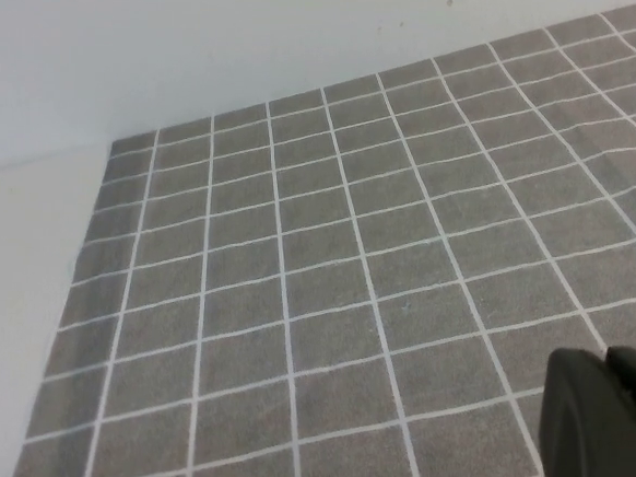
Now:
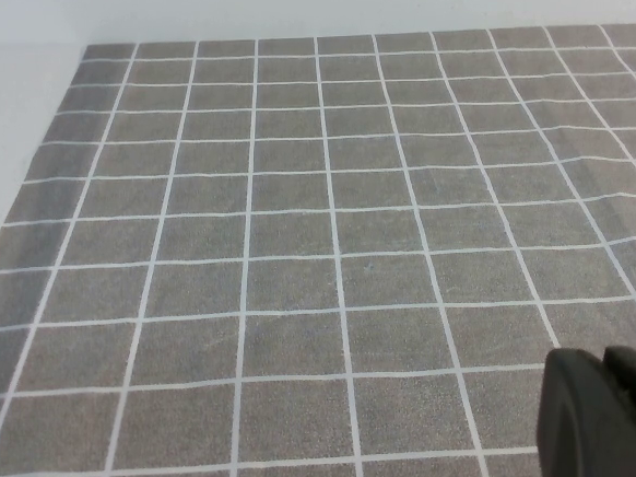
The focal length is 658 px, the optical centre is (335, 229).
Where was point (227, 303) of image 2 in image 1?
[275, 368]
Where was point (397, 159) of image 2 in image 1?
[418, 191]
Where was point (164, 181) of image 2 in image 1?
[200, 258]
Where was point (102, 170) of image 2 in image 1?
[141, 259]
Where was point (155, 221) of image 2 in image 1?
[197, 299]
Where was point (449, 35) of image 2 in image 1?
[451, 57]
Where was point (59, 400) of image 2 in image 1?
out of view
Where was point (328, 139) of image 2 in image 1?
[348, 185]
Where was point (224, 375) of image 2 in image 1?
[281, 441]
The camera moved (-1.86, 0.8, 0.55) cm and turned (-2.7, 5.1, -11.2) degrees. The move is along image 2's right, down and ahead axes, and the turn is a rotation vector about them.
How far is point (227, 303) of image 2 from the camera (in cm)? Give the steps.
Match in image 1: (275, 368)
Lens distortion: small
Corrected for the turn = (275, 368) rotated by (2.7, -5.1, 11.2) degrees = (193, 318)
Disparity in x = 193 − 227 = -34 px
Pixels from centre = 193 − 335 = -142 px
Depth = (focal length × move right − pixels from centre × move ahead) / disparity = (658 × (-1.86) − (-142) × 0.55) / (-34) = (-1223.88 − (-78.1)) / (-34) = -1145.78 / (-34) = 33.7 cm
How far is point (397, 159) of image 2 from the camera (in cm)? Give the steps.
Match in image 1: (418, 191)
Lens distortion: small
Corrected for the turn = (418, 191) rotated by (2.7, -5.1, 11.2) degrees = (368, 171)
Disparity in x = 368 − 397 = -29 px
Pixels from centre = 368 − 335 = 33 px
Depth = (focal length × move right − pixels from centre × move ahead) / disparity = (658 × (-1.86) − 33 × 0.55) / (-29) = (-1223.88 − 18.15) / (-29) = -1242.03 / (-29) = 42.8 cm
